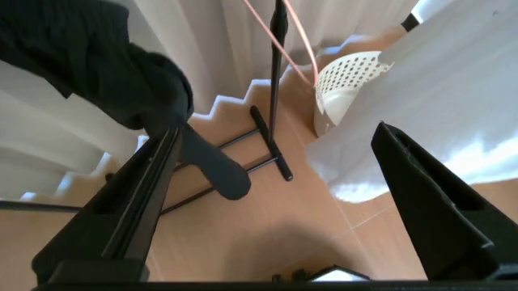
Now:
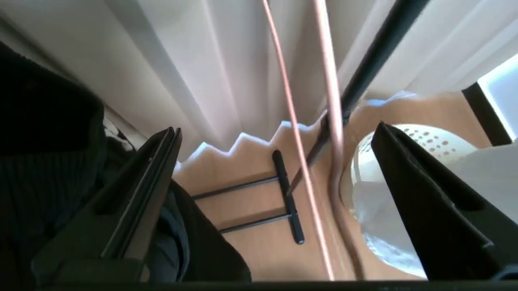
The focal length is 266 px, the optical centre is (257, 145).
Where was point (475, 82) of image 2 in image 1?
[410, 13]
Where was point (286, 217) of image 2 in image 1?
[273, 161]
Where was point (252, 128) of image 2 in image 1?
[226, 89]
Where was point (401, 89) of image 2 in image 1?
[350, 33]
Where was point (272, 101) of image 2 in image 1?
[238, 56]
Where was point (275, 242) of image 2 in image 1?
[268, 184]
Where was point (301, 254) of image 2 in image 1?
[292, 189]
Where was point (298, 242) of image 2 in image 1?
[287, 178]
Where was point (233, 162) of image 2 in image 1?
[216, 123]
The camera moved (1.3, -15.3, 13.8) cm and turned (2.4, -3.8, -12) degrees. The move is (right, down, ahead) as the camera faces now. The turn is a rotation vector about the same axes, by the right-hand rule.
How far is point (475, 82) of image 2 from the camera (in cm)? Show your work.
Same point in image 1: (410, 13)
Lens distortion: small
Corrected for the turn = (410, 13) rotated by (-2.4, 3.8, 12) degrees = (455, 58)
Disparity in y = 58 - 82 = -24 px
Pixels from centre = 58 - 145 = -87 px
Depth = (focal length × move down - pixels from centre × move ahead) / disparity = (266 × (-15.3) - (-87) × 13.8) / (-24) = (-4069.8 - (-1200.6)) / (-24) = -2869.2 / (-24) = 119.5 cm
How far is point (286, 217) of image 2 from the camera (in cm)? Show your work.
Same point in image 1: (273, 161)
Lens distortion: small
Corrected for the turn = (273, 161) rotated by (-2.4, 3.8, 12) degrees = (286, 177)
Disparity in y = 177 - 217 = -40 px
Pixels from centre = 177 - 145 = 32 px
Depth = (focal length × move down - pixels from centre × move ahead) / disparity = (266 × (-15.3) - 32 × 13.8) / (-40) = (-4069.8 - 441.6) / (-40) = -4511.4 / (-40) = 112.8 cm
